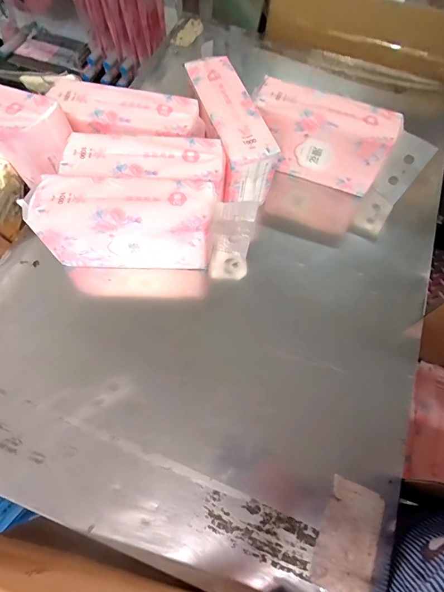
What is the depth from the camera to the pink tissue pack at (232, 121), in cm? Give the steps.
Edge pixels: (217, 56), (259, 205)
Real size across the line of sight ≈ 28.6 cm
Size in the image = √((259 - 217)² + (205 - 56)²) = 155 px
Focal length ≈ 350 px
Distance from the camera = focal length × real size / size in the image = 350 × 28.6 / 155 = 64.6 cm
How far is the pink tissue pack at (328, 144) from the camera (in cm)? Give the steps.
Edge pixels: (253, 96), (397, 138)
Real size across the line of sight ≈ 28.5 cm
Size in the image = √((397 - 253)² + (138 - 96)²) = 150 px
Distance from the camera = focal length × real size / size in the image = 350 × 28.5 / 150 = 66.5 cm
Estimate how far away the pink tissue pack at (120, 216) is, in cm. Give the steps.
Edge pixels: (24, 219), (211, 226)
Real size across the line of sight ≈ 29.6 cm
Size in the image = √((211 - 24)² + (226 - 219)²) = 187 px
Distance from the camera = focal length × real size / size in the image = 350 × 29.6 / 187 = 55.4 cm
